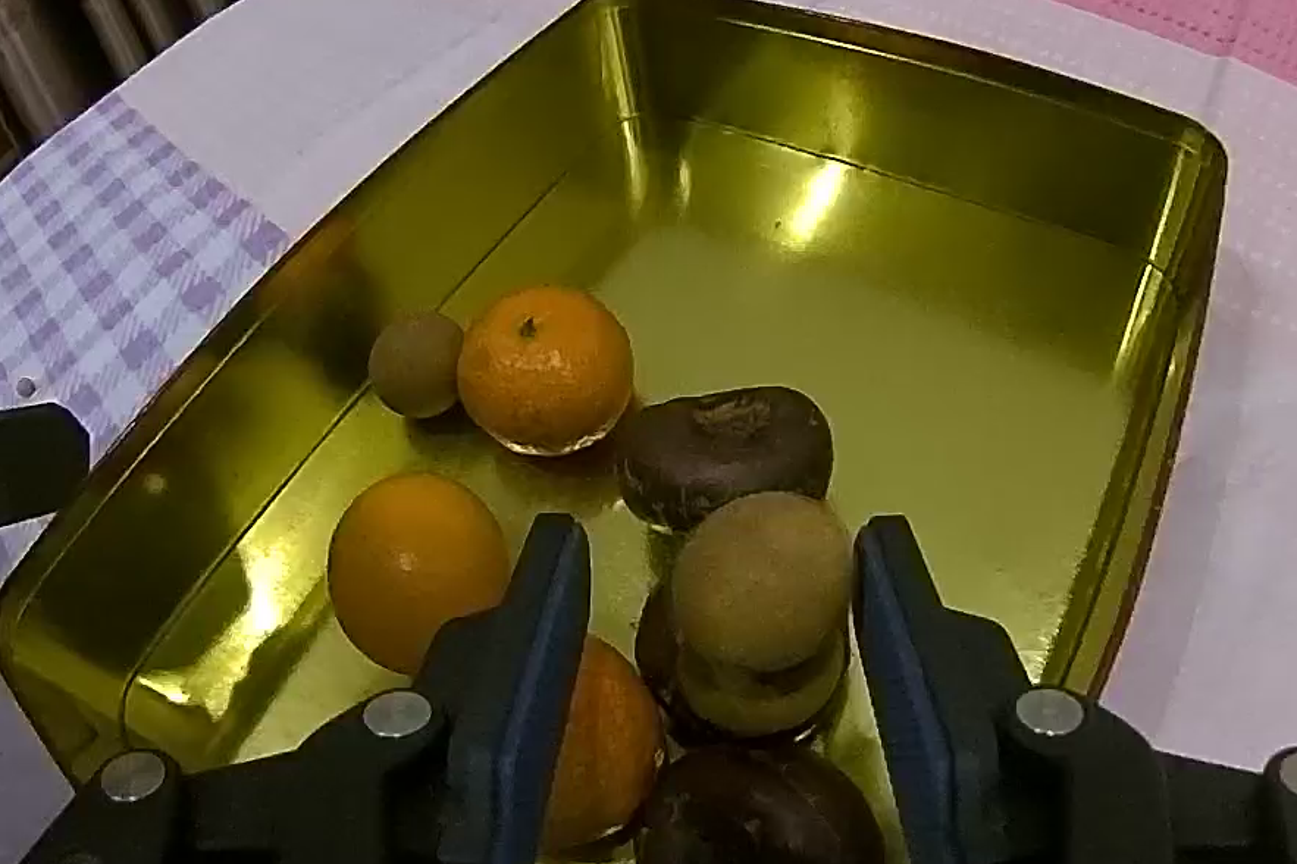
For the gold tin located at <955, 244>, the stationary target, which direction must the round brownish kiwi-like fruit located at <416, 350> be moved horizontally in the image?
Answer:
Right
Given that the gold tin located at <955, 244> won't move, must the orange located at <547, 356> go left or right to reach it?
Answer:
Right
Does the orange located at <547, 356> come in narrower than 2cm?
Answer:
No
